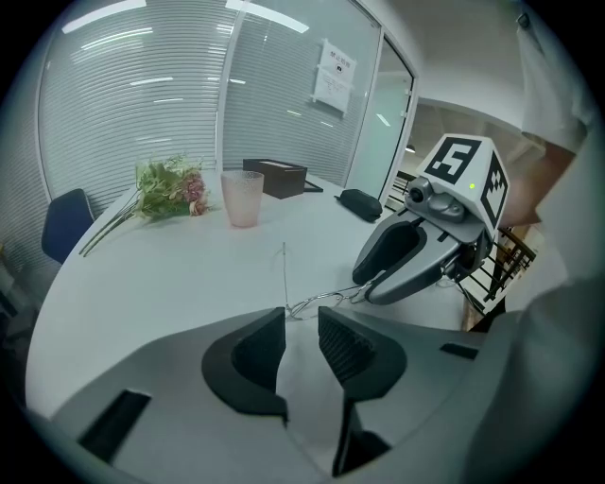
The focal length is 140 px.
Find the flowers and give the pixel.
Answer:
(171, 184)

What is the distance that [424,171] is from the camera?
0.386 ft

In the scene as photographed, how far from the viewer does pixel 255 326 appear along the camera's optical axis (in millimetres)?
76

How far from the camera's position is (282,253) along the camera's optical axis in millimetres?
227

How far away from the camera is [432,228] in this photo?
0.113 meters

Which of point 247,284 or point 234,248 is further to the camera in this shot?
point 234,248

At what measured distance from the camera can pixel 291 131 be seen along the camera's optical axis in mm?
759

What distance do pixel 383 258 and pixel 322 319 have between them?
119 mm

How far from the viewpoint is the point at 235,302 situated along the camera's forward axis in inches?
5.70

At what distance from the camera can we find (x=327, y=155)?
1.005 m

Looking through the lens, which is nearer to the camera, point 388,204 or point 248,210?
point 248,210

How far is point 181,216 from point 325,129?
1.049 m

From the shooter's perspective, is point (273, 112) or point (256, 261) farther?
point (273, 112)

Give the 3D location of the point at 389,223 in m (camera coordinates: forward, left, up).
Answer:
(0.162, -0.111, 0.020)

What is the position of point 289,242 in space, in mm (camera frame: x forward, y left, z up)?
(255, 21, -6)

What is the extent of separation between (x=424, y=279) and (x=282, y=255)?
18.6cm

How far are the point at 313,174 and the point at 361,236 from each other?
872 mm

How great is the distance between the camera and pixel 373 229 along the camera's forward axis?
36.3 cm
